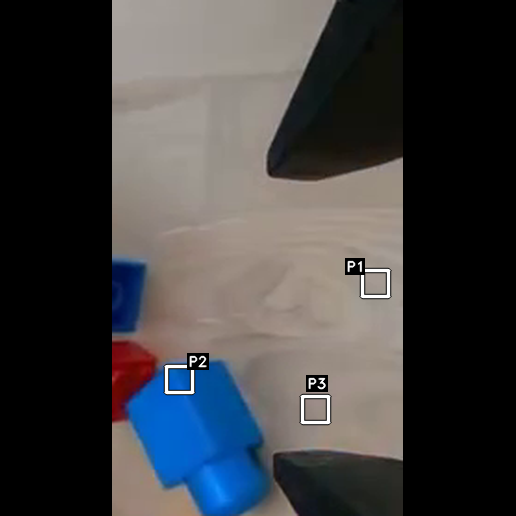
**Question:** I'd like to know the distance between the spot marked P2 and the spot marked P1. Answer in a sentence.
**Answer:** My estimate is 3.0 inches.

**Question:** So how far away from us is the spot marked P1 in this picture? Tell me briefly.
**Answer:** Around 8.2 inches.

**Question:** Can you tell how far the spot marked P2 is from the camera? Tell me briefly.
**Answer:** About 8.4 inches from the camera.

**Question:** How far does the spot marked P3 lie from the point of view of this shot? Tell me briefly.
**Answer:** About 8.5 inches.

